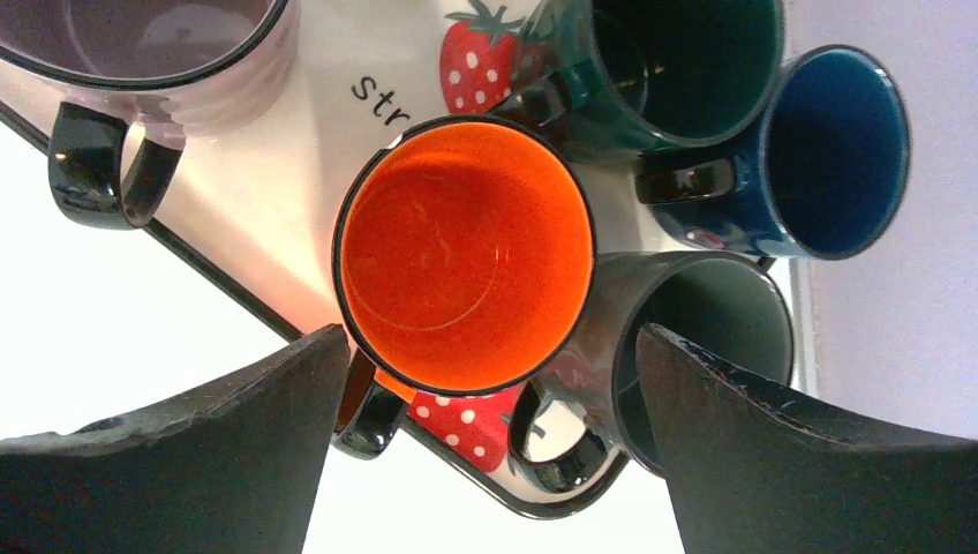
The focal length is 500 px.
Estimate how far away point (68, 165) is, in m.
0.125
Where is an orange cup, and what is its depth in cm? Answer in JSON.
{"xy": [463, 239], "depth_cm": 24.1}
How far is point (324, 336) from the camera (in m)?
0.133
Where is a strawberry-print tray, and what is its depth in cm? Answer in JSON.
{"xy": [401, 62], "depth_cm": 22.7}
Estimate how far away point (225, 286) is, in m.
0.199
